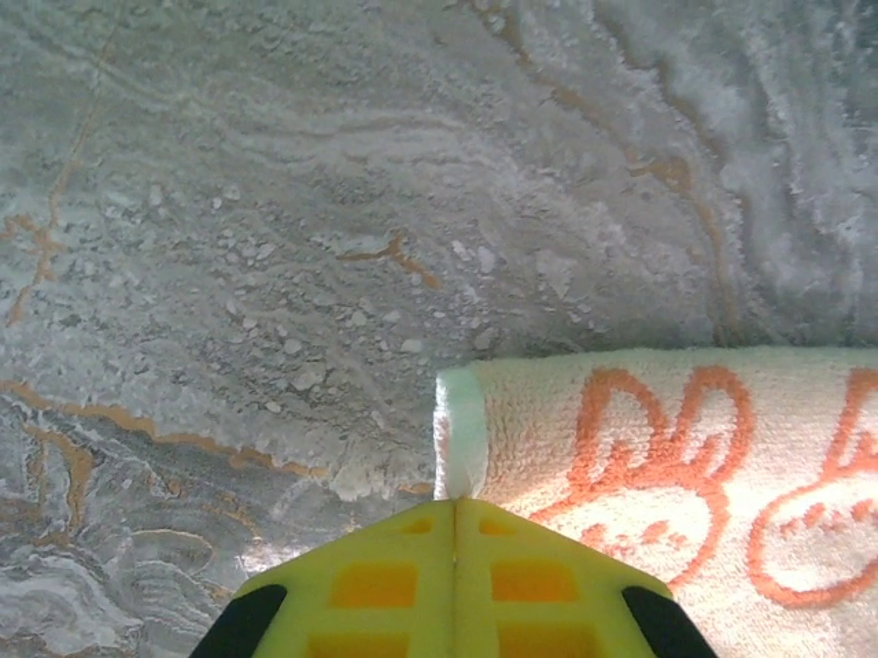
you're the gripper. is the towel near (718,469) less than 3 centimetres from your fingertips?
1) Yes
2) No
2)
